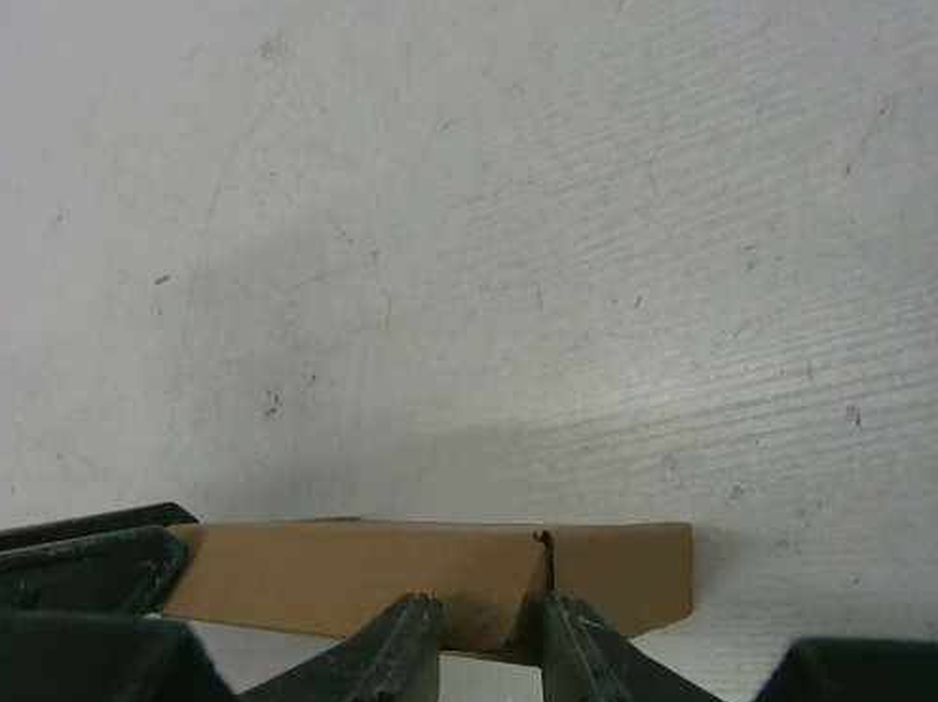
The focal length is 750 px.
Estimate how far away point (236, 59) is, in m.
0.36
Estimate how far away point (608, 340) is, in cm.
23.2
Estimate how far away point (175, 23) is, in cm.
39.8
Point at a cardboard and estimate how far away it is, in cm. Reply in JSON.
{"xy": [318, 577], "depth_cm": 16.3}
